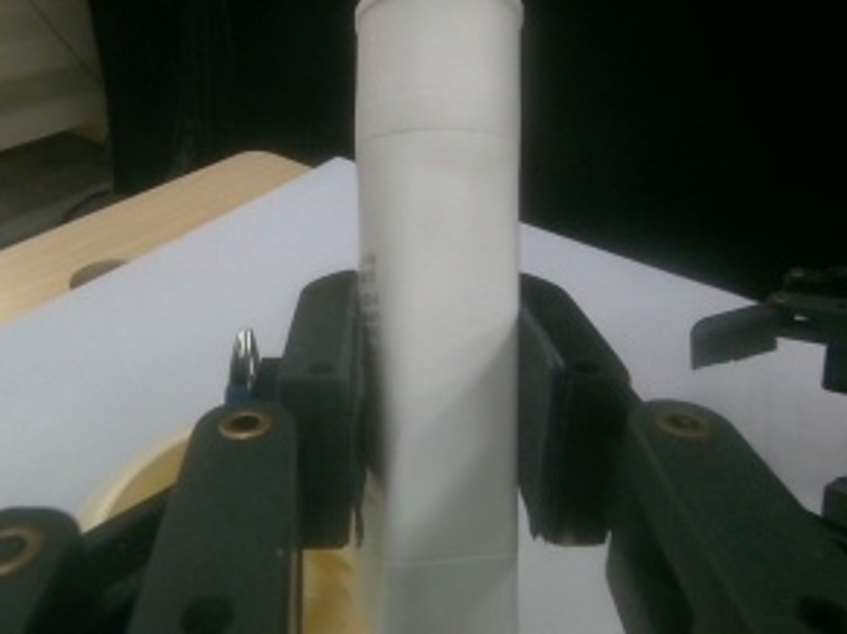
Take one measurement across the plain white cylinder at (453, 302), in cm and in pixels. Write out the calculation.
Real size ≈ 2.2 cm
Edge pixels: (362, 302), (516, 302)
Size in the image = 516 - 362 = 154 px
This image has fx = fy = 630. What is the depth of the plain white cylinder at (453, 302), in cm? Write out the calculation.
Distance = focal length × real size / size in the image = 630 × 2.2 / 154 = 9.0 cm
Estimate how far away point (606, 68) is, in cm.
74.5
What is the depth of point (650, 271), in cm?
47.8
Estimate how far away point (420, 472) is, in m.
0.085
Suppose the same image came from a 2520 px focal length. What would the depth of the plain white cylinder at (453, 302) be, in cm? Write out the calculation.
Distance = focal length × real size / size in the image = 2520 × 2.2 / 154 = 36.0 cm
